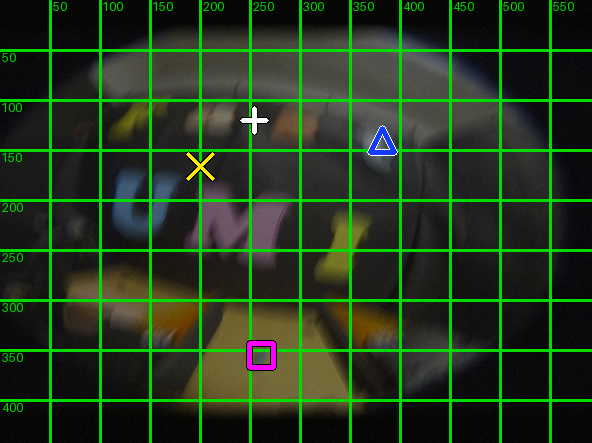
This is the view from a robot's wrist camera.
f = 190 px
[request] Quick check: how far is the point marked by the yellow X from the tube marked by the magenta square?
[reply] ~78.7cm
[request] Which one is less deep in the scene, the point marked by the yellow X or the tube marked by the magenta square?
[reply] the tube marked by the magenta square
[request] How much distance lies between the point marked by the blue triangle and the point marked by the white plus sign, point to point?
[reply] ~65.3cm
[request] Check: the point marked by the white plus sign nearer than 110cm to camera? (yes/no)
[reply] yes
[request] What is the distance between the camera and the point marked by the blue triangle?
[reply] ~80.9cm
